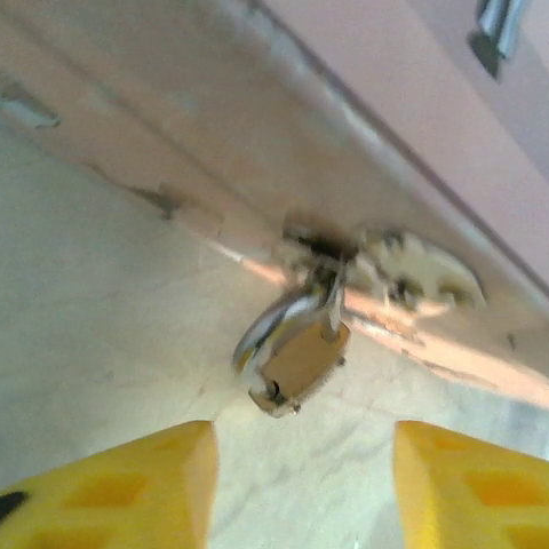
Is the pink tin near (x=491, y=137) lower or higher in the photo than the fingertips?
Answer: higher
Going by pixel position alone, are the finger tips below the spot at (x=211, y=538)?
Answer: no
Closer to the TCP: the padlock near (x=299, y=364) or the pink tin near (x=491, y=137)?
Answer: the padlock
